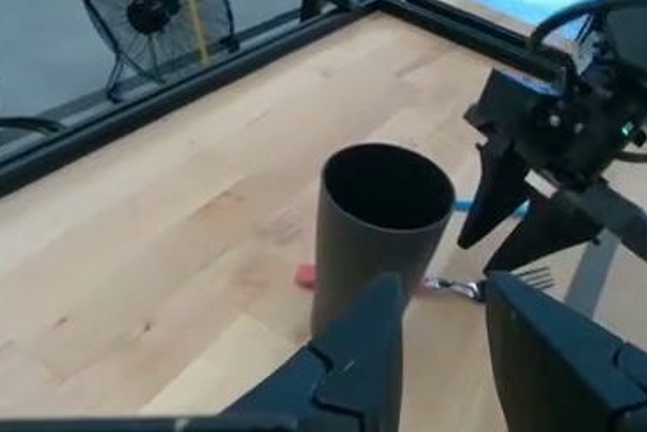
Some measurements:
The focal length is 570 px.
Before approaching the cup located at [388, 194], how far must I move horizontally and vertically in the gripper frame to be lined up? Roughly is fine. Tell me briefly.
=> It's 1 centimetre left and 7 centimetres down.
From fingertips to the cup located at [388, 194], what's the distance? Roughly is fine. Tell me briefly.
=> approx 24 centimetres
